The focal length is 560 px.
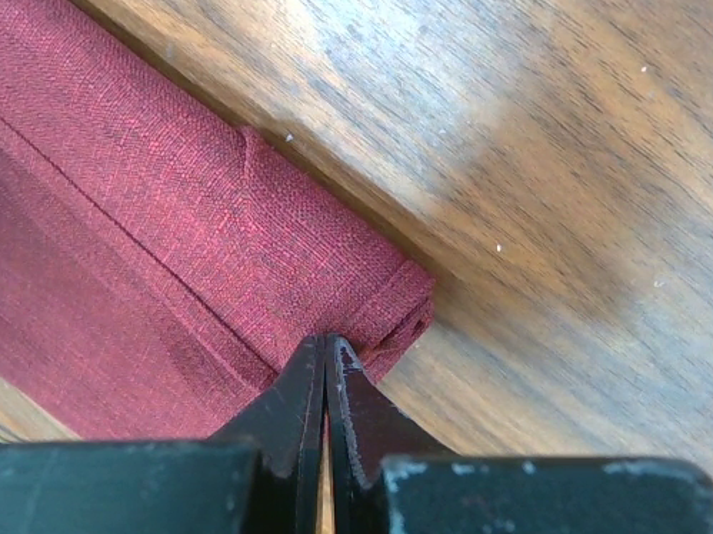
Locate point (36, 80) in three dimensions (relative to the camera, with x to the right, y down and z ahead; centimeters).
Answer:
(-9.0, -5.2, 15.3)

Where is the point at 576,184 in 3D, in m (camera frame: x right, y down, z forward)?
(0.049, -0.018, 0.129)

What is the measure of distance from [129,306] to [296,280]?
3.15 inches

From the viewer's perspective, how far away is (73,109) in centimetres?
15.3

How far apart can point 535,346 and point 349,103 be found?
0.080 meters

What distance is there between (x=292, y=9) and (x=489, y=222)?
71 millimetres

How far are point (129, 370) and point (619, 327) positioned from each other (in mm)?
163

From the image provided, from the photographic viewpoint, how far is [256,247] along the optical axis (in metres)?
0.143

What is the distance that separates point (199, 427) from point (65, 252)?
3.10 inches

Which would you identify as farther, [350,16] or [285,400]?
[350,16]

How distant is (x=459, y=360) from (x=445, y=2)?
0.093 metres

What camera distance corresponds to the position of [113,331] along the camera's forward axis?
199 mm

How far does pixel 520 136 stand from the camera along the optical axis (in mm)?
129

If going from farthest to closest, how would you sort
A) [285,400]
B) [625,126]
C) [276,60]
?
[276,60]
[625,126]
[285,400]

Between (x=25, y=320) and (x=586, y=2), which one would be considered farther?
(x=25, y=320)

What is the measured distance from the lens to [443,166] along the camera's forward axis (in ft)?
0.455

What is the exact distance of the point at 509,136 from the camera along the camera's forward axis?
0.130 m

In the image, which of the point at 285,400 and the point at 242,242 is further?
the point at 242,242

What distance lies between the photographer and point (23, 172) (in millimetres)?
180

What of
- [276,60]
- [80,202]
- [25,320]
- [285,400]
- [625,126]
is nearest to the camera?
[285,400]

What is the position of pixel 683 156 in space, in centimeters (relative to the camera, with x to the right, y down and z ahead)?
(6.7, -2.3, 11.8)

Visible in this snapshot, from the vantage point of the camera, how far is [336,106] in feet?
0.469

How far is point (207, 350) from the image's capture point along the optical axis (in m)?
0.173
